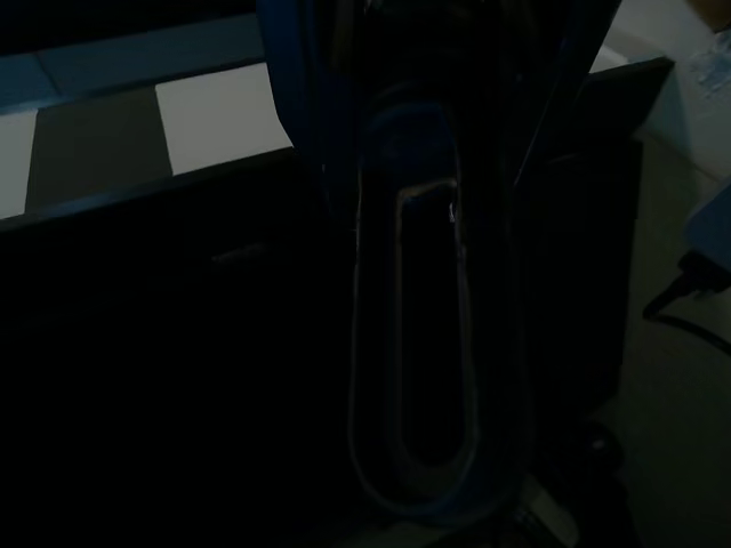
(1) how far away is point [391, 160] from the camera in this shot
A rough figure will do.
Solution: About 7 cm.
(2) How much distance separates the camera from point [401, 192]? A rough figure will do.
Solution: The camera is 6 cm from point [401, 192].
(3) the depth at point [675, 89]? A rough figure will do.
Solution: I'd say 82 cm.
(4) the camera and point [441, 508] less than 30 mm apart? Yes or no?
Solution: No
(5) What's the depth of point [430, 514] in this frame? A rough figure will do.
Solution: Depth: 6 cm.
